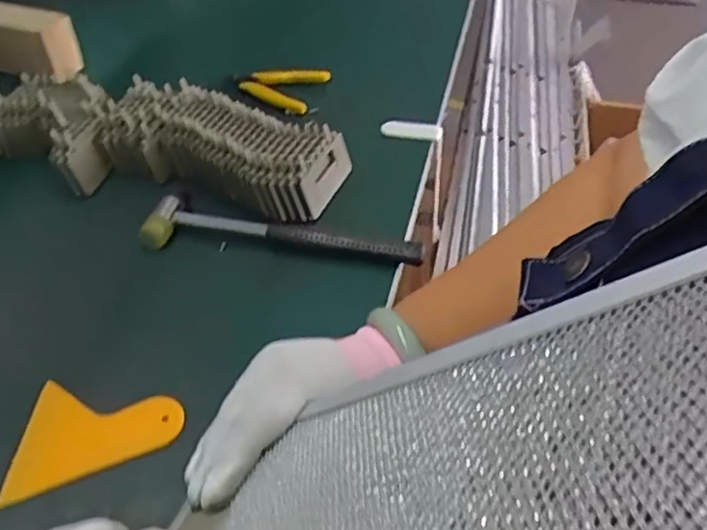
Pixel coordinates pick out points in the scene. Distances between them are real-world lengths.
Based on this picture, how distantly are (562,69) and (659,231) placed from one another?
935 mm

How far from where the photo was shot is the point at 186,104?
0.609 m

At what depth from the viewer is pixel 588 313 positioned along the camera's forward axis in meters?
0.214

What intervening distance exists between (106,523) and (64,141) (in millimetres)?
377

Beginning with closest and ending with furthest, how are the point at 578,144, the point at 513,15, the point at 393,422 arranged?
the point at 393,422 → the point at 578,144 → the point at 513,15

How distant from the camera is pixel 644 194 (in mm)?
230

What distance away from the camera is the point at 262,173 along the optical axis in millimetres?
534

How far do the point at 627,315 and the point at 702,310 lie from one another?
0.025m

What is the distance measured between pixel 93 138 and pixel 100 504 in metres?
0.344

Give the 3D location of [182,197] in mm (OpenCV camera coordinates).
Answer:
(-147, -59, 551)

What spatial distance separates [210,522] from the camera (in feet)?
1.116

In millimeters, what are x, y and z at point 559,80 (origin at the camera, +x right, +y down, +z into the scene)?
(334, -300, 1033)

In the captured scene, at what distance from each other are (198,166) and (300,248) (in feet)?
0.494

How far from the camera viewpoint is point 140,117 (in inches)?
23.08

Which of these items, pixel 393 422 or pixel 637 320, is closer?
pixel 637 320

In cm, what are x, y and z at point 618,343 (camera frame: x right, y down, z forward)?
(8.2, 2.4, 19.8)

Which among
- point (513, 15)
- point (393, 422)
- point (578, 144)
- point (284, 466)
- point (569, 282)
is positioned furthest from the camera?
point (513, 15)

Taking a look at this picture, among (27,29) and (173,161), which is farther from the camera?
(27,29)

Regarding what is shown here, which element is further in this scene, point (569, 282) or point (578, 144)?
point (578, 144)

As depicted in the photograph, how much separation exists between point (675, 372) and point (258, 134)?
457 mm

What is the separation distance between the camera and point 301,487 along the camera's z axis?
31.5 centimetres

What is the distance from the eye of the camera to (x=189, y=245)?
538mm

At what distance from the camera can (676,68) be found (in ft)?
1.000
